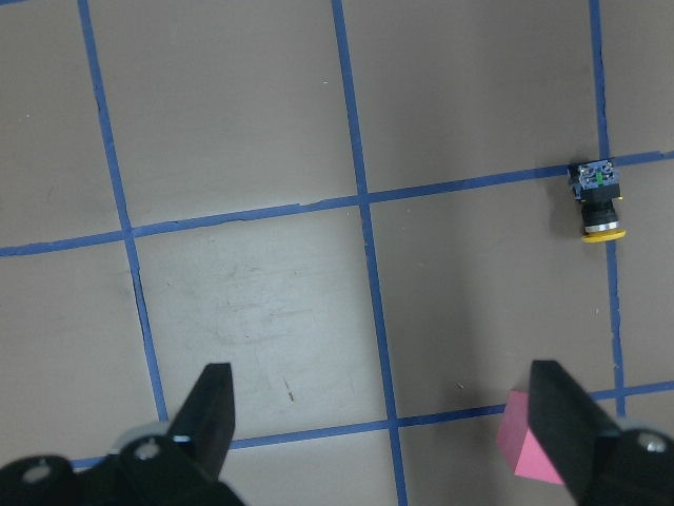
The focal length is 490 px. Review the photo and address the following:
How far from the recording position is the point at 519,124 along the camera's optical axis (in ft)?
1.56

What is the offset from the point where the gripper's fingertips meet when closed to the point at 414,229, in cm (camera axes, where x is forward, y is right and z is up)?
(33.1, 5.7, 6.1)

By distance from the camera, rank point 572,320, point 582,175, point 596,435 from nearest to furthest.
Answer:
point 596,435, point 582,175, point 572,320

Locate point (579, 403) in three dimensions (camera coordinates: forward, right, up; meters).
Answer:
(0.117, 0.056, -0.036)

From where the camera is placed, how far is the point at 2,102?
1.551ft

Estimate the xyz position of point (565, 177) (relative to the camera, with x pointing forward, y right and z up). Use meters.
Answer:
(0.484, 0.216, 0.073)

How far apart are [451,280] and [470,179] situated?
0.10 meters

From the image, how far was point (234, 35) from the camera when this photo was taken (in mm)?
465

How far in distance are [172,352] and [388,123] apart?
31.8cm

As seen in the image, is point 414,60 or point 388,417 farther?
point 388,417

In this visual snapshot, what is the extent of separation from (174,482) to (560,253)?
0.48 m

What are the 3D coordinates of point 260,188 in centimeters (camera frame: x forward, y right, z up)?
(48.5, -8.3, 6.2)

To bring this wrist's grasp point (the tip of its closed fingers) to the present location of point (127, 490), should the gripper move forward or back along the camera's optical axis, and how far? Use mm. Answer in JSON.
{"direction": "back", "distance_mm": 71}

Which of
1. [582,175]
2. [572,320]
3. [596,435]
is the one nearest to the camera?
[596,435]

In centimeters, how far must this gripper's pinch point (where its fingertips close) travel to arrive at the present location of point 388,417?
38.4

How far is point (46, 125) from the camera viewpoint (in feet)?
1.56

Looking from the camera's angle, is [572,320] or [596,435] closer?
[596,435]

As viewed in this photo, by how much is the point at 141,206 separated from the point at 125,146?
0.195 feet

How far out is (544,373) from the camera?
13.3 centimetres

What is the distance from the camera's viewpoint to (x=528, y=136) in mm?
478

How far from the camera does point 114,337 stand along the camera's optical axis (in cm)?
50.5

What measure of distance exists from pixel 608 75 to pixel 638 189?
115mm

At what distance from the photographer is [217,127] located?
477 mm

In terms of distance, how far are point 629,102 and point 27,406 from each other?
0.68 m

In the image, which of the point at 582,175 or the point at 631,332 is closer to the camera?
the point at 582,175

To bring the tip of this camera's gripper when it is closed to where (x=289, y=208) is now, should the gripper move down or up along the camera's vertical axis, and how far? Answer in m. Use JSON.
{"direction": "up", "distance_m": 0.081}

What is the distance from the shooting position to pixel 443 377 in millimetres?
511
